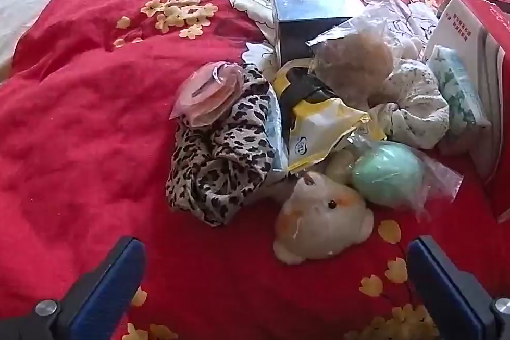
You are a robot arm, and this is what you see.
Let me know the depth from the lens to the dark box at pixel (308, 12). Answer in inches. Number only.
9.1
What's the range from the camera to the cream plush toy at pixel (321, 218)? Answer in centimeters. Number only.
17.5
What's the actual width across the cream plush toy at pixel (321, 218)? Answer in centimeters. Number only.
5.1
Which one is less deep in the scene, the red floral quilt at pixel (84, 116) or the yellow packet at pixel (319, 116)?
yellow packet
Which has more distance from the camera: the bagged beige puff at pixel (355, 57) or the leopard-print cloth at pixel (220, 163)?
bagged beige puff
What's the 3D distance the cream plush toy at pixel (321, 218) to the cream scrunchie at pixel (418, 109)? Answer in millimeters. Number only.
107
